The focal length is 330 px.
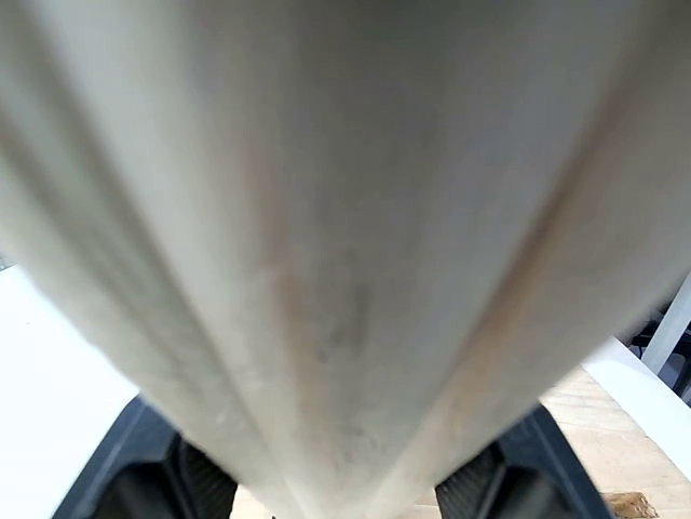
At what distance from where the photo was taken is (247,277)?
5.6 centimetres

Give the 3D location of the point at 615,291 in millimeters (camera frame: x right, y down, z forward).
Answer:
(46, 1, 56)

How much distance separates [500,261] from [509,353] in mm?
15

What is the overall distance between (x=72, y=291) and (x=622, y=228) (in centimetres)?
10.0

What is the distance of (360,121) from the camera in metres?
0.051

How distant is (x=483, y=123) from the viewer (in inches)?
1.99

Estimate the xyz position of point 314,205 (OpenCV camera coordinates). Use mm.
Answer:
(-5, -12, 53)

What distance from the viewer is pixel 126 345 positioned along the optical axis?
60 millimetres

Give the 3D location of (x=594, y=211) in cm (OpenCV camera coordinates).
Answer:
(4.1, -1.2, 5.4)

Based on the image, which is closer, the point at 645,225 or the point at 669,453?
the point at 645,225

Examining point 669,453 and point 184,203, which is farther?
point 669,453

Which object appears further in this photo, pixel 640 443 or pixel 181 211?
pixel 640 443

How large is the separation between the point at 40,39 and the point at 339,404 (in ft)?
0.292

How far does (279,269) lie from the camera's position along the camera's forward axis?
55 mm

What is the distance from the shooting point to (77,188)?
6.1 centimetres

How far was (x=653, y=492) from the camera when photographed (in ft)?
0.633

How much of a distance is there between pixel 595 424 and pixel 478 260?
26.9 cm

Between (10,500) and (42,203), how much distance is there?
197 millimetres

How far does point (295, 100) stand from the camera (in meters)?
0.052

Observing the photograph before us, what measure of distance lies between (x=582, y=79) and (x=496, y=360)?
0.155ft

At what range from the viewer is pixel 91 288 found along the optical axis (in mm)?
62
